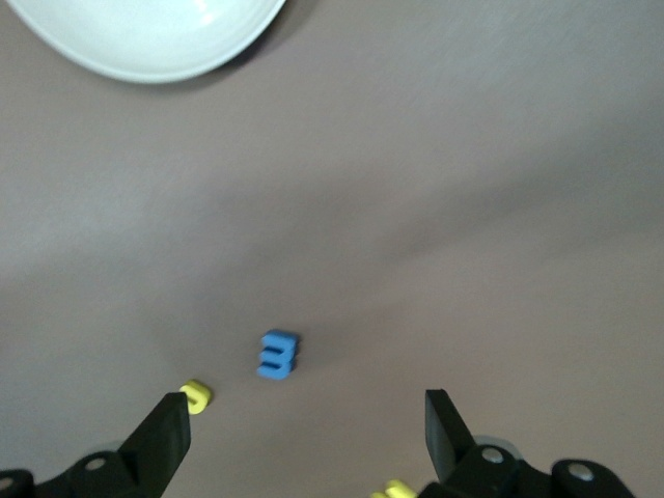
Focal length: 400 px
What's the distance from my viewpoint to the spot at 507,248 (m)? 0.271 meters
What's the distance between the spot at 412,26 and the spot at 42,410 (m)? 0.427 meters
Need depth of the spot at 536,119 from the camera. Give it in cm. 24.6 centimeters
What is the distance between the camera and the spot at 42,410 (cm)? 35.2 centimeters
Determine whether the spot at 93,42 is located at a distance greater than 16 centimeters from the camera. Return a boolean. true
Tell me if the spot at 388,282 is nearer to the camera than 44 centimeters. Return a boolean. true
